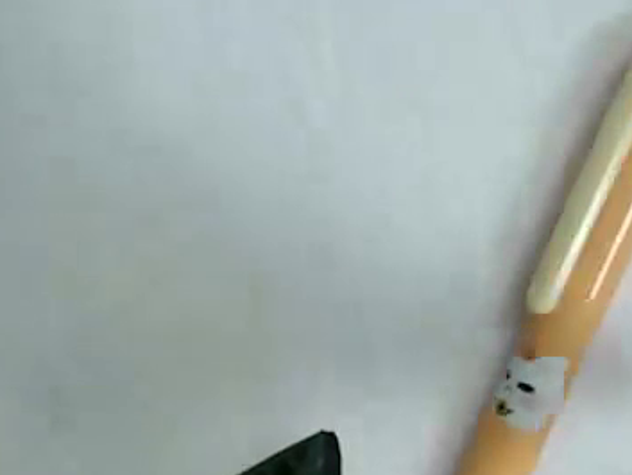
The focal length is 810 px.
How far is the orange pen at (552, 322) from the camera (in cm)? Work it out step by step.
Actual size ≈ 1.4 cm
Endpoints: (523, 309), (591, 340)
Apparent size = sqrt((591 - 523)^2 + (340 - 309)^2) = 75 px
Depth = focal length * actual size / apparent size = 810 * 1.4 / 75 = 15.1 cm
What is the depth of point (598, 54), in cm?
13.6
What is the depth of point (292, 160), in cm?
14.2
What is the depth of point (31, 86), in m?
0.139
